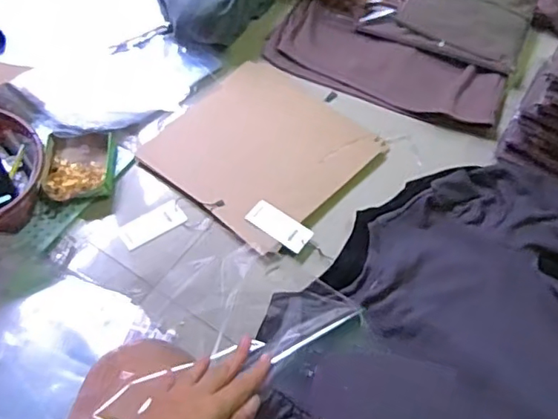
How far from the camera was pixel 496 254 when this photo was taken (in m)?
0.76

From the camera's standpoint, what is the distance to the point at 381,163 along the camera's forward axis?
877mm

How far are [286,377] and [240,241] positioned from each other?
0.20 metres

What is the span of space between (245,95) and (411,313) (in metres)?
0.44

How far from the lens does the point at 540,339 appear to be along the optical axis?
0.70 meters

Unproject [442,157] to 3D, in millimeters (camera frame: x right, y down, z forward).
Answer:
(254, -81, 882)

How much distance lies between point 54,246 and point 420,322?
18.99 inches

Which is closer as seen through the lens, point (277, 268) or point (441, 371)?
point (441, 371)

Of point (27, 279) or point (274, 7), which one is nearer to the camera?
point (27, 279)

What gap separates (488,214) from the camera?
0.80 metres

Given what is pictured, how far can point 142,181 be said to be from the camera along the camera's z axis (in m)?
0.81

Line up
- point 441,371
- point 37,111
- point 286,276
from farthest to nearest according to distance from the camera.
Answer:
point 37,111 → point 286,276 → point 441,371

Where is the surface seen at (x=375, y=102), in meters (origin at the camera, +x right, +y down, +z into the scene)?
(0.158, -0.175, 0.936)

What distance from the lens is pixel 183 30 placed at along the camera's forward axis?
36.96 inches

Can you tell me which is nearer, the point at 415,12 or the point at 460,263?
the point at 460,263

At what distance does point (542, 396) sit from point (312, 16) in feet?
2.36

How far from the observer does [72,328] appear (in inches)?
25.95

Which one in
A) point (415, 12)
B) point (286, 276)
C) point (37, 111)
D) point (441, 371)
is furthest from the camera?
point (415, 12)

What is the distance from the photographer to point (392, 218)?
78.6cm

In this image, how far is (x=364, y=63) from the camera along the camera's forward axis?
0.97 meters

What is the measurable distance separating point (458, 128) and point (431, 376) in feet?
1.36

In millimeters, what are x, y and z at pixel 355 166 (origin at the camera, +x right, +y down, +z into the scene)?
(112, -63, 836)

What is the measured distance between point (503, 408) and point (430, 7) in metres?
0.70
